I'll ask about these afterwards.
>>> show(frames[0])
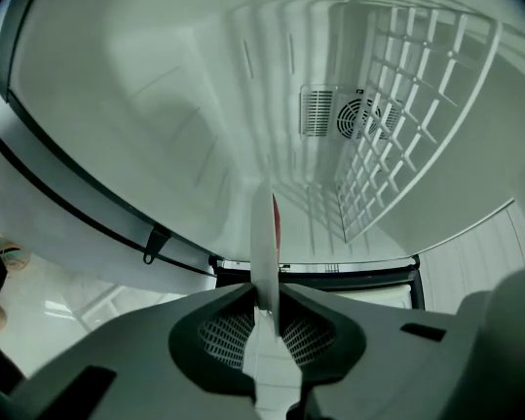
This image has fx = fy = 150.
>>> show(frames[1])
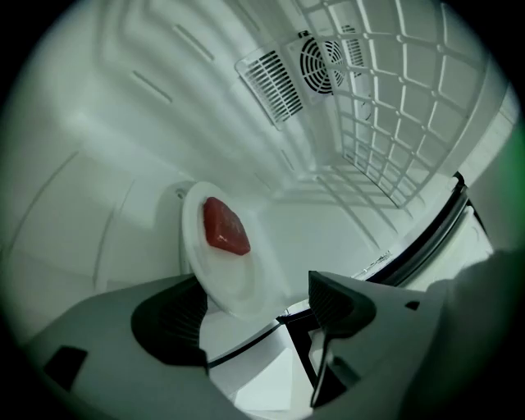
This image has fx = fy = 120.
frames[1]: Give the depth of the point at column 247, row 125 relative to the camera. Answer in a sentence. The point at column 247, row 125 sits 13.9cm from the camera.
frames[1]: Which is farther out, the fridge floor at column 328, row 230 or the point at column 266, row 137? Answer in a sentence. Of the two, the fridge floor at column 328, row 230 and the point at column 266, row 137, the farther is the fridge floor at column 328, row 230.
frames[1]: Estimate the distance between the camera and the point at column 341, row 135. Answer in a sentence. The range from the camera to the point at column 341, row 135 is 17.5cm.
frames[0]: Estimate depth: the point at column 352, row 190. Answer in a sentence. The point at column 352, row 190 lies at roughly 25.2cm from the camera.
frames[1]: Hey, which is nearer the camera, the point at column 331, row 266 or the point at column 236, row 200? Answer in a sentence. Out of the point at column 331, row 266 and the point at column 236, row 200, closest to the camera is the point at column 331, row 266.
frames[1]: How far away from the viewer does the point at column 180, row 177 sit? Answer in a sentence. The point at column 180, row 177 is at a depth of 14.7cm.
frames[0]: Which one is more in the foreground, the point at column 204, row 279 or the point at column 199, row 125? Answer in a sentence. Comparing the point at column 204, row 279 with the point at column 199, row 125, the nearer to the camera is the point at column 199, row 125.
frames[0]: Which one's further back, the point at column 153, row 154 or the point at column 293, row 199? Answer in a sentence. Out of the point at column 153, row 154 and the point at column 293, row 199, the one further from the camera is the point at column 293, row 199.
